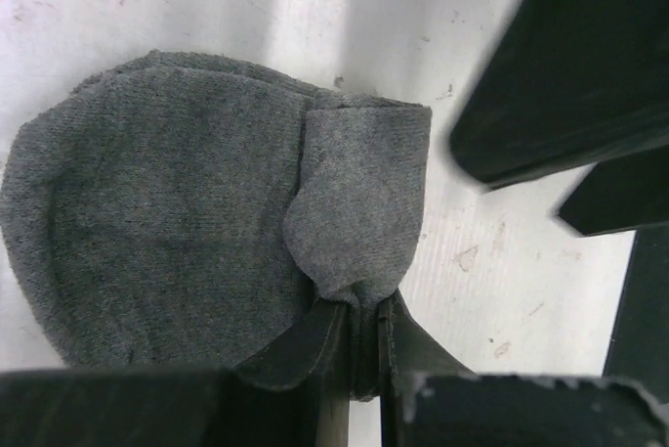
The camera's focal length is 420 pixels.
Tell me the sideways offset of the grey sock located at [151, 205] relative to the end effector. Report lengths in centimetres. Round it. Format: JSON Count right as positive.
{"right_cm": -5}
